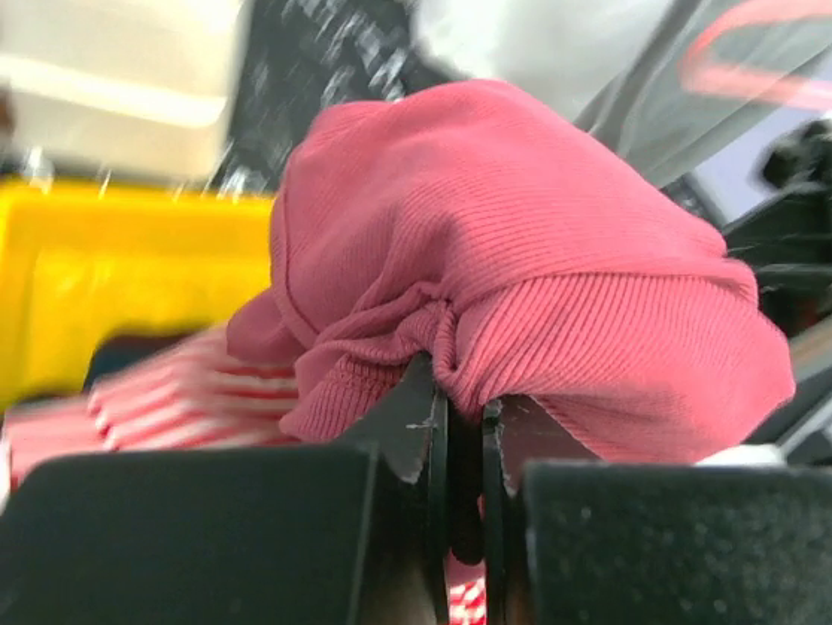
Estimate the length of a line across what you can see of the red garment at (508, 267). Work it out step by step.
Physical size ≈ 14.1 cm
Edges: (272, 252), (754, 284)
Size in the image = √((754 − 272)² + (284 − 252)²) = 483 px
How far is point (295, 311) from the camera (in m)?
0.18
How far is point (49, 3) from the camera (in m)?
0.33
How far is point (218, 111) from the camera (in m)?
0.41
